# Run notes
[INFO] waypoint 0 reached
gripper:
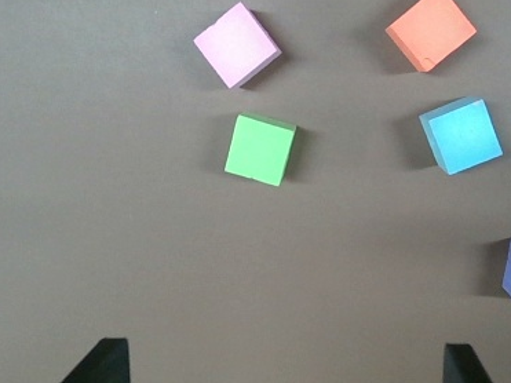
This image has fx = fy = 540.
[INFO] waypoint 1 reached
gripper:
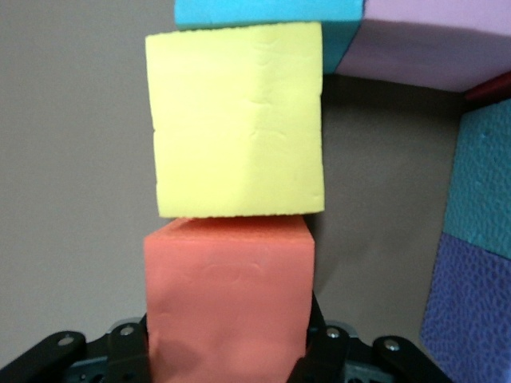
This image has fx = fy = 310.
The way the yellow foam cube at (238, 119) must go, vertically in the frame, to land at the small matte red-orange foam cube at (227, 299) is down.
